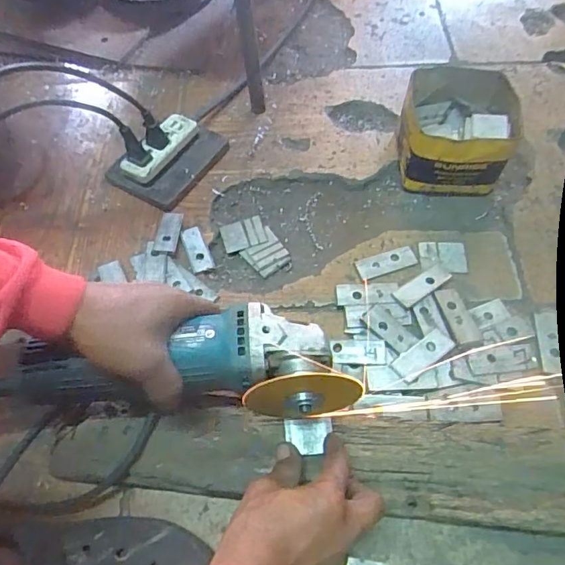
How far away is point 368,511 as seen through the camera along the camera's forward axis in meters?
0.345

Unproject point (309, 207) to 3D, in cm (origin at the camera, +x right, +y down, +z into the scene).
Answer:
(3.3, -9.3, 60.1)

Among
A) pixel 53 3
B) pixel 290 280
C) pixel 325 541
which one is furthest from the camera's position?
pixel 53 3

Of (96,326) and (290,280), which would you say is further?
(290,280)

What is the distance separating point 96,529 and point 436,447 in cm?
27.8

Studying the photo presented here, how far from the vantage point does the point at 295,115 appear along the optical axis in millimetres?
672

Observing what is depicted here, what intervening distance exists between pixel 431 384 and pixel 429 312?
0.254 feet

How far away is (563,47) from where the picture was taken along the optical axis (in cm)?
74.2

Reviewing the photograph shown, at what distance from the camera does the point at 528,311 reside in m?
0.502

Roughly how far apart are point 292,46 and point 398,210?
0.351 meters

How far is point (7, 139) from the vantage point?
25.13 inches

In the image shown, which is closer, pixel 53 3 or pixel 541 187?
pixel 541 187

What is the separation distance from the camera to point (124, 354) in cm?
33.6

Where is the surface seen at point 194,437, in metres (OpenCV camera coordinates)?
(-0.074, 0.132, 0.413)

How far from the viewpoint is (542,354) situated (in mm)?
473

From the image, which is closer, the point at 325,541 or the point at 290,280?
the point at 325,541

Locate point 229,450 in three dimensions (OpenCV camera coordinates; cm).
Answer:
(-4.4, 14.1, 40.7)

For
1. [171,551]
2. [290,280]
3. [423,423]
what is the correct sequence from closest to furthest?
[171,551] → [423,423] → [290,280]

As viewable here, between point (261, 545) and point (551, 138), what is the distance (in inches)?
23.89

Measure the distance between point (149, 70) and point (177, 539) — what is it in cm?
64.0

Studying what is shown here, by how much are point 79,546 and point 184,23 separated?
72.3cm

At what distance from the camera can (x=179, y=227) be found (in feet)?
1.866

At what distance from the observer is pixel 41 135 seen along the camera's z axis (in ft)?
2.152
